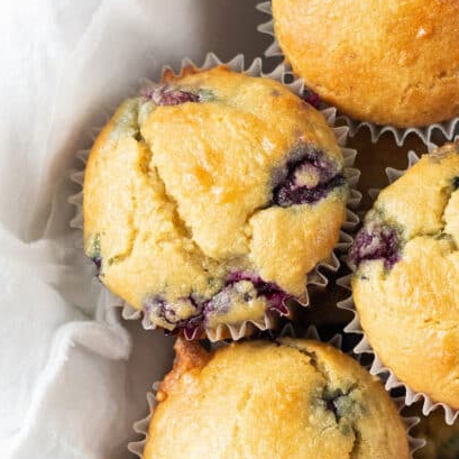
The true width of the blueberry at column 306, row 178 is 12 mm.
Measured from the camera, the blueberry at column 306, row 178 is 406 mm away.
In real life, the blueberry at column 306, row 178 is about 18 mm long.
